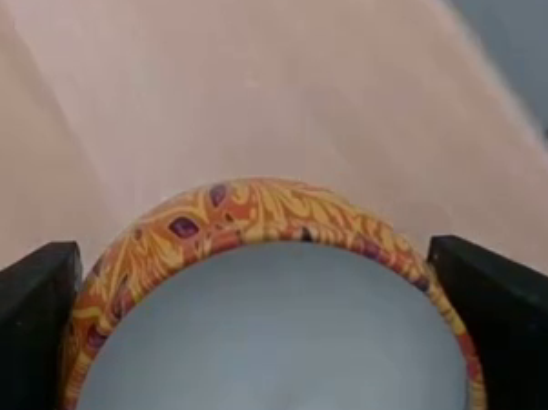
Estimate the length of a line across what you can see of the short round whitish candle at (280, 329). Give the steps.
True size ≈ 5.3 cm
Edges: (70, 329), (463, 329)
Apparent size = 463 - 70 = 393 px
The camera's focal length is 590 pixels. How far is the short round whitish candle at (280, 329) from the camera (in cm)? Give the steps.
Distance = focal length · true size / apparent size = 590 · 5.3 / 393 = 8.0 cm
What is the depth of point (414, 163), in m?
0.130
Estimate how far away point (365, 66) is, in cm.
13.5
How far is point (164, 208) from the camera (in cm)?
8.8
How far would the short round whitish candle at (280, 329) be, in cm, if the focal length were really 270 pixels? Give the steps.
Distance = focal length · true size / apparent size = 270 · 5.3 / 393 = 3.6 cm
